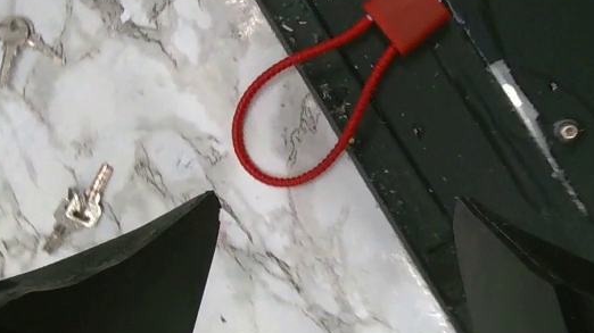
In which direction and by how much should the end effector translate sideways to align with the small silvery key at column 77, row 210? [m]
Answer: left 0.169
By how much should the gripper move forward to bring its tips level with the small silvery key at column 77, row 210? [m]
Answer: 0.069
